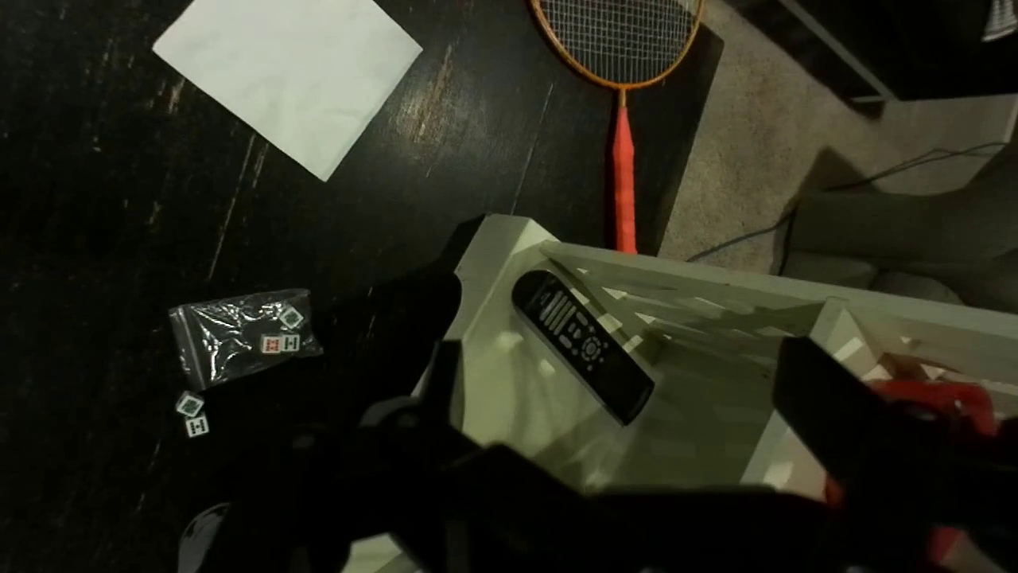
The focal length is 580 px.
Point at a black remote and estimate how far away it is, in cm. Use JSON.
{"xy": [585, 347], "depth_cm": 61.2}
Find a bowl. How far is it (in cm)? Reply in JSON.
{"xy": [954, 395], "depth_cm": 33.7}
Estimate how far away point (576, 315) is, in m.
0.59
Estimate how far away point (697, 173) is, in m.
1.39
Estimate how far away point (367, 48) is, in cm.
55.7
